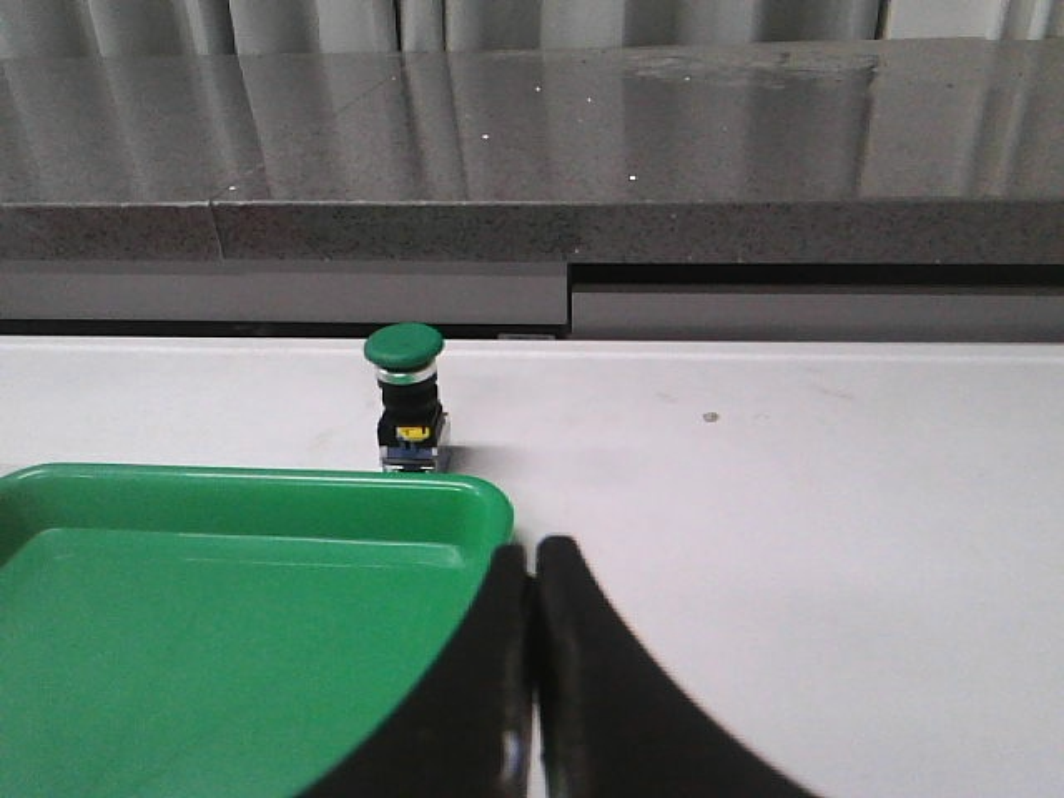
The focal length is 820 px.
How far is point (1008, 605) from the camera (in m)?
0.338
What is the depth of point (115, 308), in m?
0.583
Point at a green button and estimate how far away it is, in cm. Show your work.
Position in the image: (401, 348)
Endpoints: (364, 346), (443, 346)
Apparent size = 443 - 364 = 79 px
Actual size ≈ 3.7 cm
Depth = focal length × actual size / apparent size = 820 × 3.7 / 79 = 38.4 cm
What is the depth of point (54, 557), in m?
0.383
